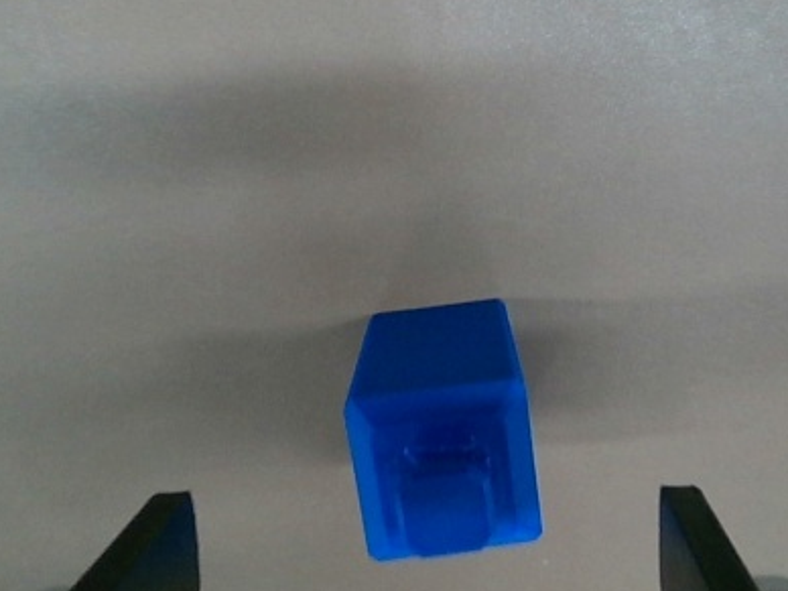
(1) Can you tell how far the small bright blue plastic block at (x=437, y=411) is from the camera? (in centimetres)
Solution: I'd estimate 19.8 centimetres.
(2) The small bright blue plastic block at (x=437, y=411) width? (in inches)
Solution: 1.8 inches wide.
